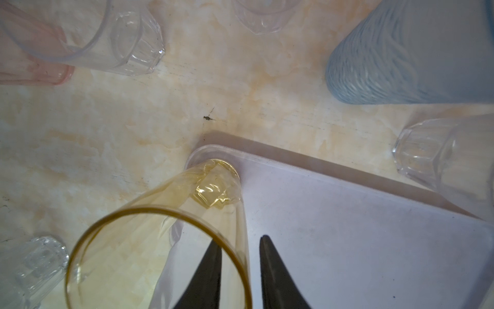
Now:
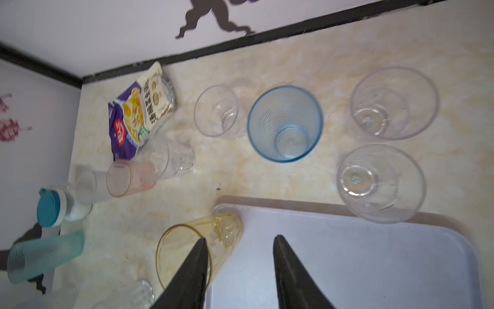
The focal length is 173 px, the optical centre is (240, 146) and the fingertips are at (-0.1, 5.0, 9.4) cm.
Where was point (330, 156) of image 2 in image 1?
[402, 110]
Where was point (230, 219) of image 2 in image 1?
[227, 174]
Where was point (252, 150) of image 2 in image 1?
[285, 64]
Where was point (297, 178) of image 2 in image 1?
[344, 131]
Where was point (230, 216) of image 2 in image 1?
[227, 169]
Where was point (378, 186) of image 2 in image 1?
[448, 163]
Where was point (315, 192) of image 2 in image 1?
[362, 156]
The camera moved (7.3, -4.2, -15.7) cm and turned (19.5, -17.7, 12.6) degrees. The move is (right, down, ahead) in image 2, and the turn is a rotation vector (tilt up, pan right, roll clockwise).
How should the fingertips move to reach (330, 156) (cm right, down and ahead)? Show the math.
Same point in image 1: (402, 110)
Lens distortion: small
Without the rotation = (402, 110) rotated by (-19.5, 17.7, -12.6) degrees = (518, 112)
Disparity in x = 518 - 330 = 188 px
Pixels from centre = 518 - 240 = 278 px
Depth = (focal length * move right - pixels from centre * move ahead) / disparity = (173 * 7.3 - 278 * (-15.7)) / 188 = (1262.9 - (-4364.6)) / 188 = 5627.5 / 188 = 29.9 cm
Right of the camera: about 15.7 cm
Down from the camera: about 1.6 cm
Offset = (right, down, depth) - fingertips = (15.7, 1.6, 29.9) - (-0.1, 5.0, 9.4) = (15.8, -3.4, 20.5) cm
Between the fingers? no
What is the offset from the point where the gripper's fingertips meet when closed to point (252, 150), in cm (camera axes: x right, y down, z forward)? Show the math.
Same point in image 1: (285, 64)
Lens distortion: small
Without the rotation = (285, 64) rotated by (-19.5, 17.7, -12.6) degrees = (326, 109)
Disparity in x = 326 - 252 = 74 px
Pixels from centre = 326 - 240 = 86 px
Depth = (focal length * move right - pixels from centre * move ahead) / disparity = (173 * 7.3 - 86 * (-15.7)) / 74 = (1262.9 - (-1350.2)) / 74 = 2613.1 / 74 = 35.3 cm
Right of the camera = (x - centre x) * depth / focal length = (252 - 240) * 35.3 / 173 = 2.4 cm
Down from the camera = (y - centre y) * depth / focal length = (150 - 146) * 35.3 / 173 = 0.8 cm
Offset = (right, down, depth) - fingertips = (2.4, 0.8, 35.3) - (-0.1, 5.0, 9.4) = (2.5, -4.2, 25.9) cm
Between the fingers? no
